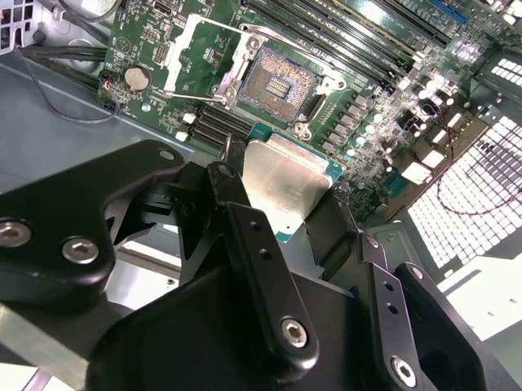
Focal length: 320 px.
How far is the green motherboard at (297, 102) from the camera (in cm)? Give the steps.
Physical span ~ 32.5 cm
Edges: (103, 102), (464, 102)
Span in the image = 464 - 103 = 361 px
Depth = focal length * physical span / span in the image = 320 * 32.5 / 361 = 28.8 cm
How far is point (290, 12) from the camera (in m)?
0.25
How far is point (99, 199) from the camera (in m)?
0.08
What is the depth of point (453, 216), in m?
0.26
